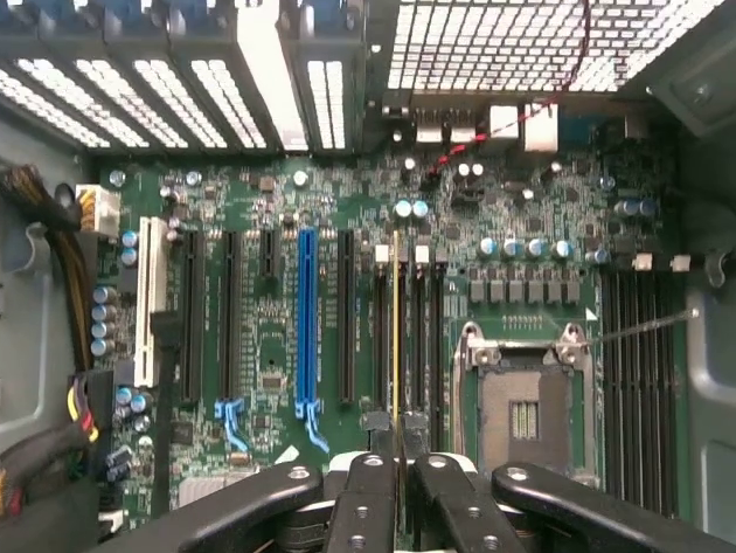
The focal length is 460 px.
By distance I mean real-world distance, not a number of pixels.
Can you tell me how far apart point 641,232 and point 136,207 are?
281mm

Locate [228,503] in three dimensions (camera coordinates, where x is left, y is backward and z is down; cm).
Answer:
(2.7, -8.8, 4.4)

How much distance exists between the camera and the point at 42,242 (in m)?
0.205

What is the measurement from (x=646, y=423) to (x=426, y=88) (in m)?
0.209

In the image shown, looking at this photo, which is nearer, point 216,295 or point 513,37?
point 513,37

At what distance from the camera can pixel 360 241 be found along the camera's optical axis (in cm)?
25.2

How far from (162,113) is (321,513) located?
0.591 feet

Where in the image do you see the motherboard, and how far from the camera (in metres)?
[273,347], 0.247 metres

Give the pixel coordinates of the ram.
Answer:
(397, 334)

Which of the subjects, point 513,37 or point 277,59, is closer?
point 277,59

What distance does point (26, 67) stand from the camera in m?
0.161

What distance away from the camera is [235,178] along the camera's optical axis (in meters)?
0.253

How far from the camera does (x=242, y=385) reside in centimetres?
24.5

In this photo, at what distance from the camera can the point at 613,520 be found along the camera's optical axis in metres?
0.084

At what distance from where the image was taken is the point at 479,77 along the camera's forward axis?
0.693 ft

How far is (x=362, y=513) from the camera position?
0.084m

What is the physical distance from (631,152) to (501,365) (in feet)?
0.466

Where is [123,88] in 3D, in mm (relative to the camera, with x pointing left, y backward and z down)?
(95, -177, -73)

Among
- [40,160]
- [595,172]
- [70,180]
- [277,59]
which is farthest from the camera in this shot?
[595,172]
